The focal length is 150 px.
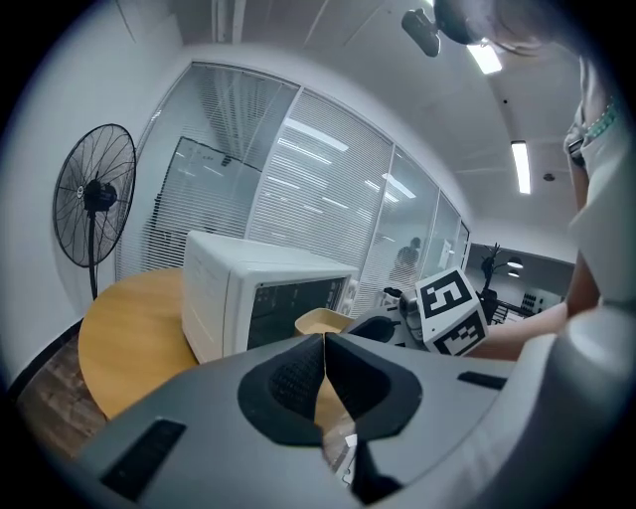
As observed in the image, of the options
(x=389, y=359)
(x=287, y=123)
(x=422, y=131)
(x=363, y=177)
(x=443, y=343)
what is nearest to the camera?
(x=389, y=359)

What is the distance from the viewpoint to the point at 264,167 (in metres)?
0.95

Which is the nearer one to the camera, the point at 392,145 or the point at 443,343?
the point at 443,343

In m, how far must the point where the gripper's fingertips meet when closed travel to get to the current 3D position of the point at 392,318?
0.13

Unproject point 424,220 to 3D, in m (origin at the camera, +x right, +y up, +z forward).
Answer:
(1.367, 0.456, 1.694)

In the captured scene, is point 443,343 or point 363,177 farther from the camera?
point 363,177

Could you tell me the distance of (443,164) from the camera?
5.543 ft

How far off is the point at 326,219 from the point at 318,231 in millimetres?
119

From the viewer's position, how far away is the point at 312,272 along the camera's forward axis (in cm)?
25.1

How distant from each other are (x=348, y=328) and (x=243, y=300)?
0.518ft

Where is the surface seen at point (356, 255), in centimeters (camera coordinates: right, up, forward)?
(34.1, -0.7, 137.3)

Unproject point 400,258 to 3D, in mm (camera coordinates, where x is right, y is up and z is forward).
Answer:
(950, -44, 1628)

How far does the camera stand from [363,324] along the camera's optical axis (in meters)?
0.21

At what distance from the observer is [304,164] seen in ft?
3.45

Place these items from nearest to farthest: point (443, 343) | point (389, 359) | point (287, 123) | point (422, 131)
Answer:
1. point (389, 359)
2. point (443, 343)
3. point (287, 123)
4. point (422, 131)

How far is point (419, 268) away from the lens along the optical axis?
5.980ft

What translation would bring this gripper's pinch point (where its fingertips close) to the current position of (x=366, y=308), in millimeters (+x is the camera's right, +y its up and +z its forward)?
(504, -536, 1450)

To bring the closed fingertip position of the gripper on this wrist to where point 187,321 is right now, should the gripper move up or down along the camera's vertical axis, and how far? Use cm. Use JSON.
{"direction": "down", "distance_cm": 8.9}

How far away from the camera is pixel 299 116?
3.119ft

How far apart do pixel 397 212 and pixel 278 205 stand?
1216 millimetres

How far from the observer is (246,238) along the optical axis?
100.0 cm

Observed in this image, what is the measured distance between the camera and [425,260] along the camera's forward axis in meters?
1.85

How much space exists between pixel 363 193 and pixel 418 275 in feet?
4.61

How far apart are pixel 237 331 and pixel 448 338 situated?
0.21 metres

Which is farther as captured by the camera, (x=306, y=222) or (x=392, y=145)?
(x=392, y=145)

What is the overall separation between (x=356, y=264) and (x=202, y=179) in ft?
4.75

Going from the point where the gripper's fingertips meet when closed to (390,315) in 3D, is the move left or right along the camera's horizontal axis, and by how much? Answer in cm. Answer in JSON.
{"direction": "right", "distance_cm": 9.3}
